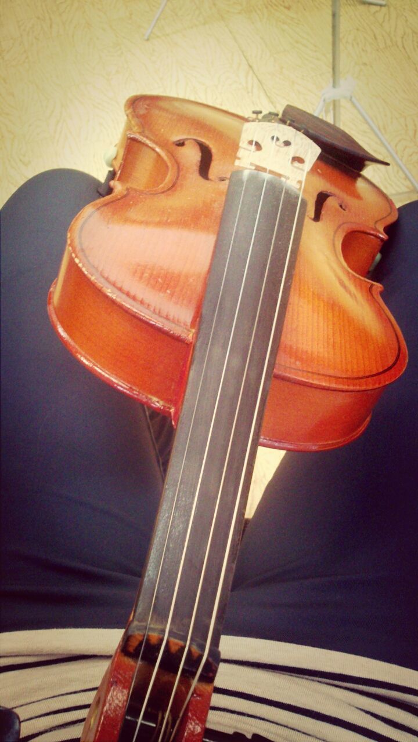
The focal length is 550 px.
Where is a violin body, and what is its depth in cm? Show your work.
Pixel: (173, 259)
Endpoints: (96, 203), (396, 375)
Apparent size = √((396 - 96)² + (375 - 203)²) = 346 px
True size ≈ 15.5 cm
Distance from the camera = focal length · true size / apparent size = 550 · 15.5 / 346 = 24.6 cm
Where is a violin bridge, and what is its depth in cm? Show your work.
Pixel: (277, 151)
Endpoints: (240, 139), (314, 162)
Apparent size = √((314 - 240)² + (162 - 139)²) = 77 px
True size ≈ 4.2 cm
Distance from the camera = focal length · true size / apparent size = 550 · 4.2 / 77 = 30.0 cm
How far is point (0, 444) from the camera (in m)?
0.258
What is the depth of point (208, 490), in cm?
18.6
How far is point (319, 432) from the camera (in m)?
0.254
